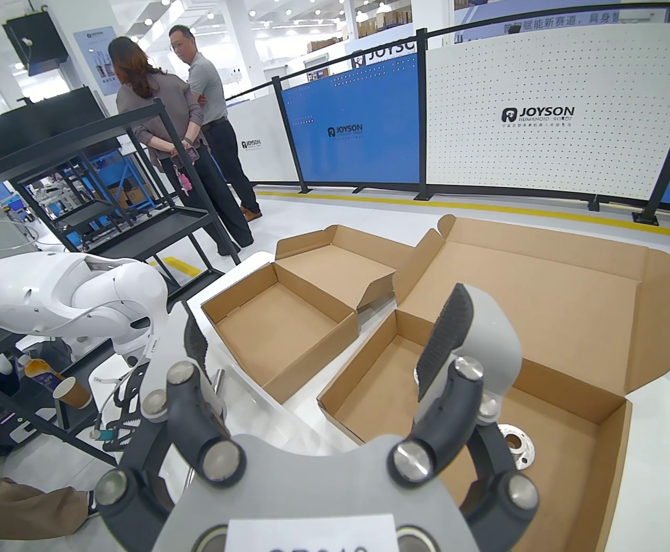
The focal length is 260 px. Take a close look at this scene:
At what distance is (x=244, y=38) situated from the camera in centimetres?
305.7

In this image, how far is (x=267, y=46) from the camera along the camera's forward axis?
11.168 ft

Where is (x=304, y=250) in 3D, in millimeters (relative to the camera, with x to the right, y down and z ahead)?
(-93, -66, 722)

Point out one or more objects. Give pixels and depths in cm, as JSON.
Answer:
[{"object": "black rack", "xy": [153, 232], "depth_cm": 76.6}]

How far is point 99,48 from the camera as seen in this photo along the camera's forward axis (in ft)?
7.232

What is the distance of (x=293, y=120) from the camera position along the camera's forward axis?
7.998 ft

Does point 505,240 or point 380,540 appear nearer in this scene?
point 380,540

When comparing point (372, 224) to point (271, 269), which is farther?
point (372, 224)

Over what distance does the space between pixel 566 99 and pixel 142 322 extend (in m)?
2.165

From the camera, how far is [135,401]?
30.6cm

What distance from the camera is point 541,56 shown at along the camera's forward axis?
4.319 ft

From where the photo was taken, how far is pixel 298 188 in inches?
121.67

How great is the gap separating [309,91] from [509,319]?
252.2 cm

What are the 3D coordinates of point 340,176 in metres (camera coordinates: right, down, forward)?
(0.034, -0.970, 2.496)

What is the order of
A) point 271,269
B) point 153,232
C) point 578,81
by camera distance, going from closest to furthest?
point 271,269, point 153,232, point 578,81

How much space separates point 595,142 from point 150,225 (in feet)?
7.466

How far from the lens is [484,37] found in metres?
1.491

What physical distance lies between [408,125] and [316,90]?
2.957 feet
